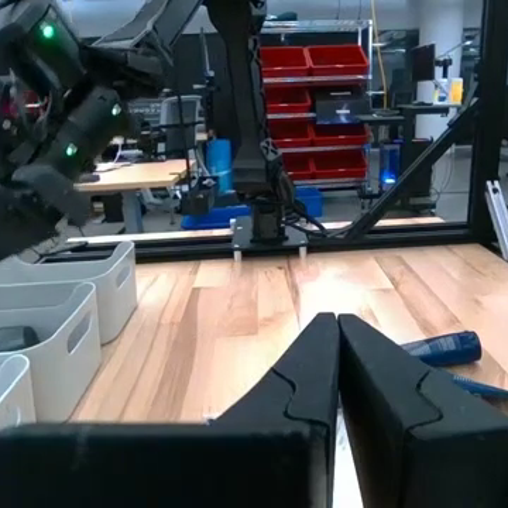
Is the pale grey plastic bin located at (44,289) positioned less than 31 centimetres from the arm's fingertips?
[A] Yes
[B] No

B

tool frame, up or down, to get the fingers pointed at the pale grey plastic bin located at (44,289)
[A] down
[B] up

A

